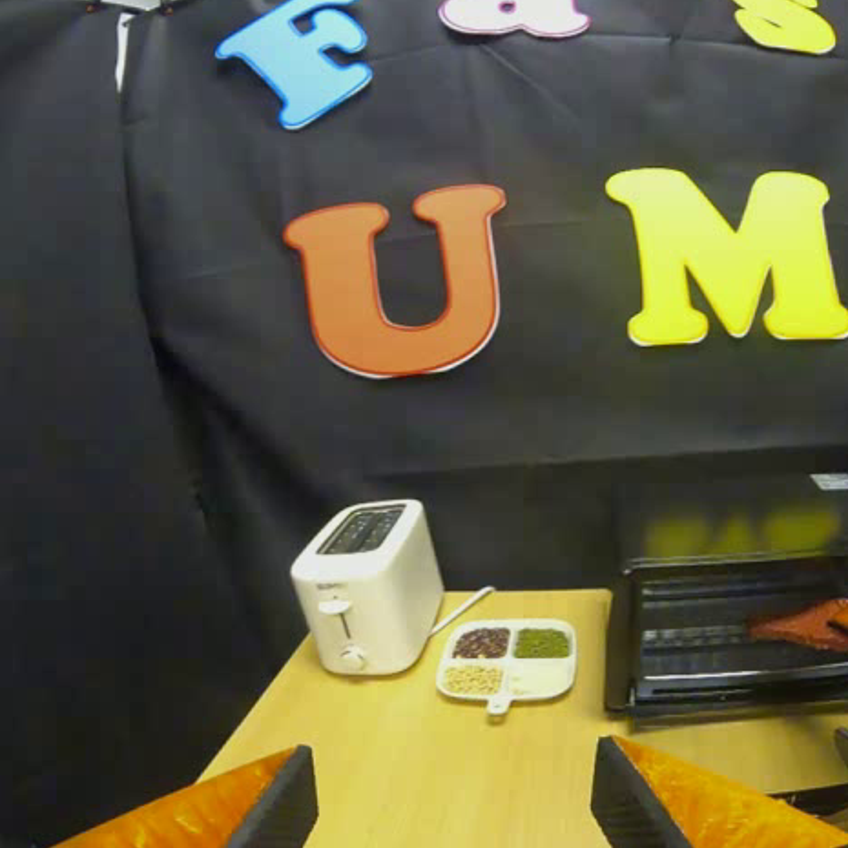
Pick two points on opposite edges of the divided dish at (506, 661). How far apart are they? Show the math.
Physical size ~ 15.0 cm
Edges: (436, 671), (574, 665)
Size in pixels = sqrt((574 - 436)**2 + (671 - 665)**2) = 138 px
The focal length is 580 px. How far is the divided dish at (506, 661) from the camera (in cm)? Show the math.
Depth = focal length * physical size / size in pixels = 580 * 15.0 / 138 = 63.0 cm
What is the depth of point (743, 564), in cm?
42.5
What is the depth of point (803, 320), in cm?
66.8
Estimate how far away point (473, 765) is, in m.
0.49
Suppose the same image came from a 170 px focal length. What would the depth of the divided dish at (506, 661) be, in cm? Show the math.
Depth = focal length * physical size / size in pixels = 170 * 15.0 / 138 = 18.5 cm
